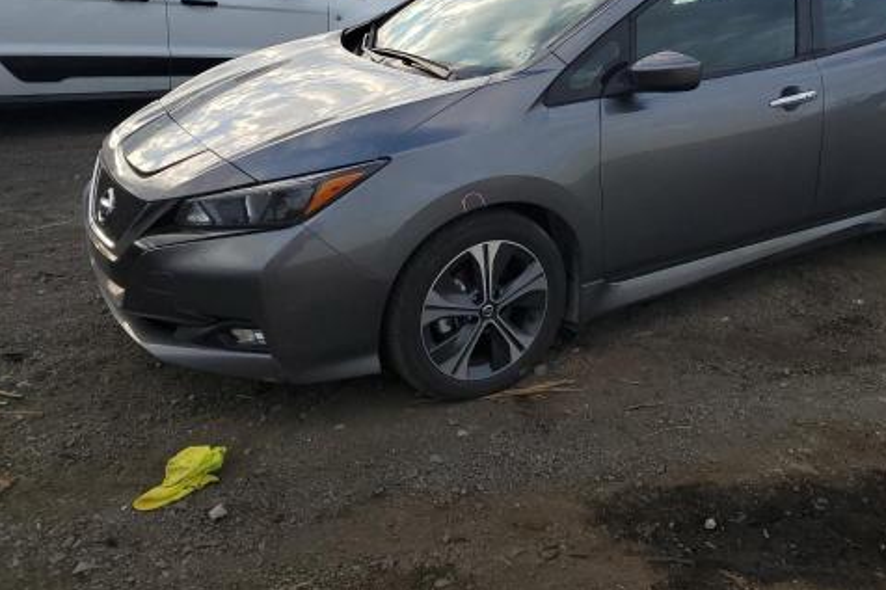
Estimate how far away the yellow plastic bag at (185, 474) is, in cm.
308.8
